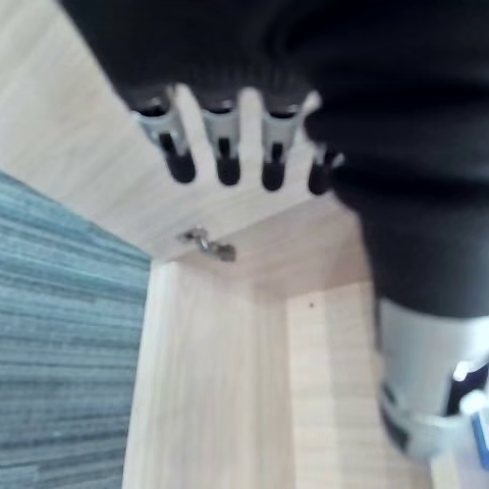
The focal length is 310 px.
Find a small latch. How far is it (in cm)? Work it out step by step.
Location: (224, 252)
Edge pixels: (185, 231), (235, 257)
Size in the image = sqrt((235 - 185)**2 + (257 - 231)**2) = 56 px
Real size ~ 9.5 cm
Distance = focal length * real size / size in the image = 310 * 9.5 / 56 = 52.6 cm
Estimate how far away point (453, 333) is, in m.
0.078
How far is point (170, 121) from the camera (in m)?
0.105
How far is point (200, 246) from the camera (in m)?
0.483
